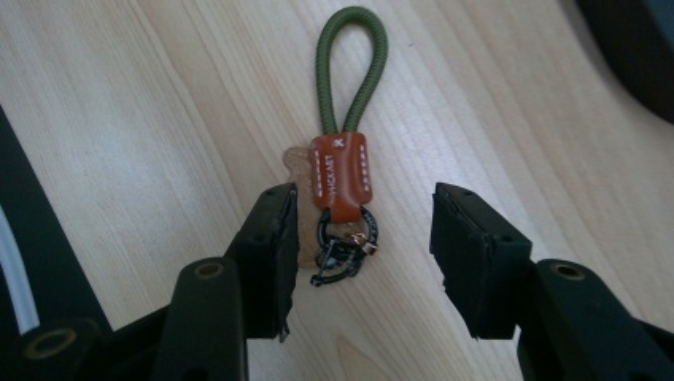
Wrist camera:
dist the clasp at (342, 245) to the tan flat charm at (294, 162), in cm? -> They're about 4.6 cm apart.
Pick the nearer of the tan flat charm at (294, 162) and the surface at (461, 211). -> The surface at (461, 211) is closest.
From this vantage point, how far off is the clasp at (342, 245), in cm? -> I'd estimate 15.6 cm.
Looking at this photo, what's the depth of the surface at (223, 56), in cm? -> I'd say 17.3 cm.
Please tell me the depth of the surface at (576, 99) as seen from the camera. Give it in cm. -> Around 16.7 cm.
